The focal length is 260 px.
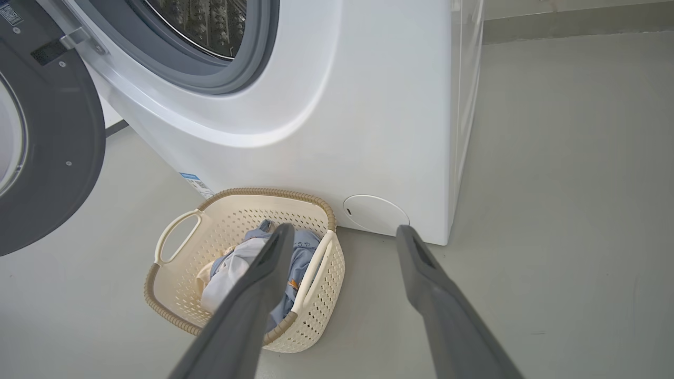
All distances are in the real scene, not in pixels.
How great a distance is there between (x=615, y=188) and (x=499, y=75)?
40.4 cm

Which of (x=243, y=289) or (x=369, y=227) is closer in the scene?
(x=243, y=289)

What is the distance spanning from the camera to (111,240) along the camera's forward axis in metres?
0.71

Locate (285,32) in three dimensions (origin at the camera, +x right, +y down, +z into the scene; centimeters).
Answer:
(-4.8, -14.7, 24.6)

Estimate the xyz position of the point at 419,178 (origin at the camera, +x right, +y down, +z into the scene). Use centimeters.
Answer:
(9.4, -1.2, 29.9)

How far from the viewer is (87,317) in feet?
1.77

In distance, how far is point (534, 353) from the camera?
11.55 inches

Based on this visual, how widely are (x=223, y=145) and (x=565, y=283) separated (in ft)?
1.70

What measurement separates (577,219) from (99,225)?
1153 millimetres

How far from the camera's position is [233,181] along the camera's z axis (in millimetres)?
506

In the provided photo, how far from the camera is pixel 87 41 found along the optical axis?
1.165 feet

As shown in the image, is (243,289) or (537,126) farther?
(537,126)

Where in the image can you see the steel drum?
[210,27]

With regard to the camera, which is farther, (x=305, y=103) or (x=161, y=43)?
(x=161, y=43)

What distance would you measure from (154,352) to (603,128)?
0.90 metres

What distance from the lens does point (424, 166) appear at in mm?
282

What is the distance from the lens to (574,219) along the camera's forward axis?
379 millimetres

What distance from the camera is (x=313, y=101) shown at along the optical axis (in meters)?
0.28
